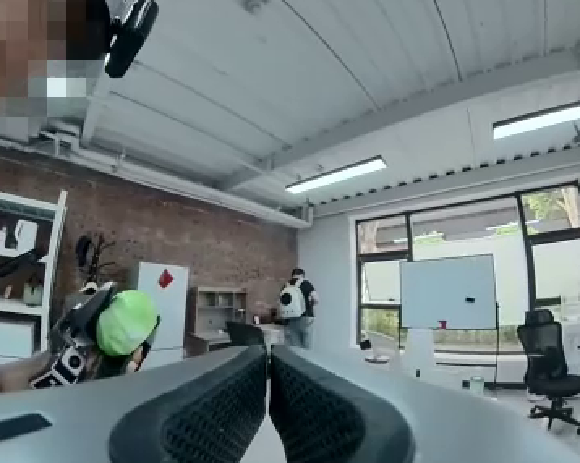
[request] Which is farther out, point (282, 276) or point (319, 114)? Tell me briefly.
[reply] Point (282, 276) is the more distant one.
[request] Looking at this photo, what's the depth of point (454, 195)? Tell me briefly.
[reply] The depth is 3.19 meters.
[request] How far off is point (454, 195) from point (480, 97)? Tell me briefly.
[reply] The distance is about 2.00 meters.
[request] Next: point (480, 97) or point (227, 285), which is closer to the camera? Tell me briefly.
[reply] Pretty sure it's point (480, 97).
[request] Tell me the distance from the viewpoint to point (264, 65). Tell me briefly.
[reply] Maybe 1.57 meters.
